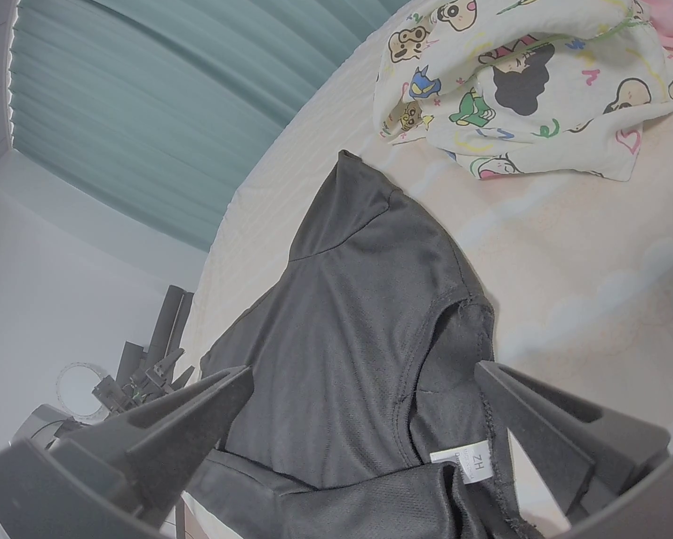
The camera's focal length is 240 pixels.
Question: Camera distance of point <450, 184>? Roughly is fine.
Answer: Maybe 7in.

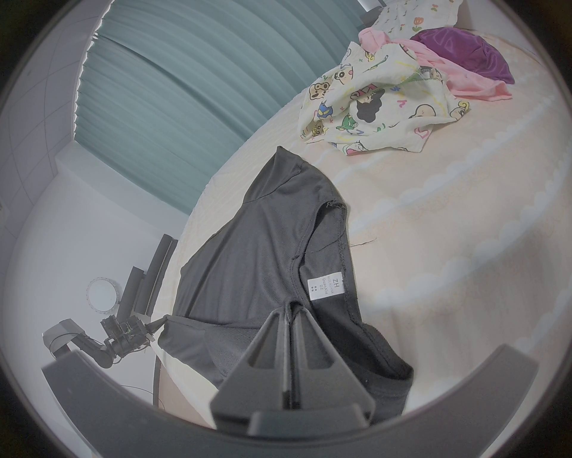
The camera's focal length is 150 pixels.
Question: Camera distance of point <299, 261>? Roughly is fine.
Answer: Maybe 7in.

